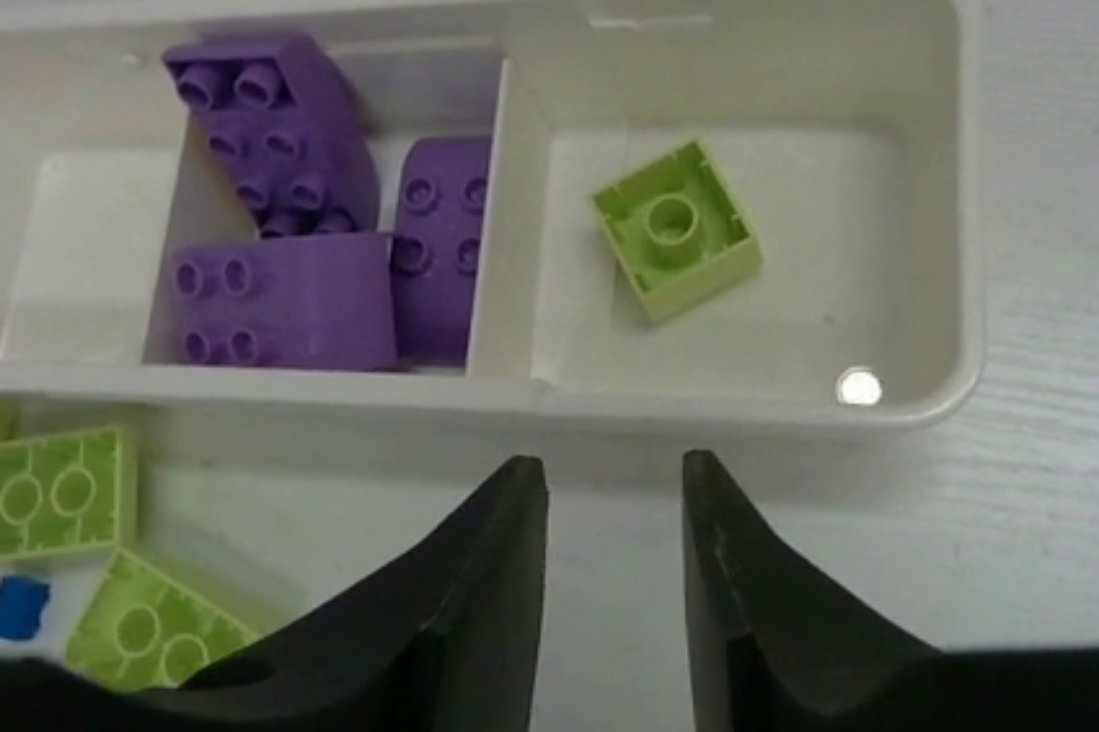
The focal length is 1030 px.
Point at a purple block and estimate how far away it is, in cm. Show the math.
Pixel: (301, 303)
Opposite edges: (176, 315), (388, 299)
Apparent span = √((388 - 176)² + (315 - 299)²) = 213 px
Physical span ≈ 5.2 cm
Depth = focal length · physical span / apparent span = 1030 · 5.2 / 213 = 25.1 cm
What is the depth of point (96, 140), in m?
0.311
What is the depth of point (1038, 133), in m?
0.260
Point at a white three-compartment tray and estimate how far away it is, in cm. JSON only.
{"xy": [19, 166], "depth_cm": 31.1}
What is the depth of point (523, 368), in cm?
26.6
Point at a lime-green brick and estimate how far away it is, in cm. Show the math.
Pixel: (676, 226)
Opposite edges: (645, 169), (710, 292)
Apparent span = √((710 - 645)² + (292 - 169)²) = 139 px
Physical span ≈ 3.5 cm
Depth = focal length · physical span / apparent span = 1030 · 3.5 / 139 = 25.9 cm
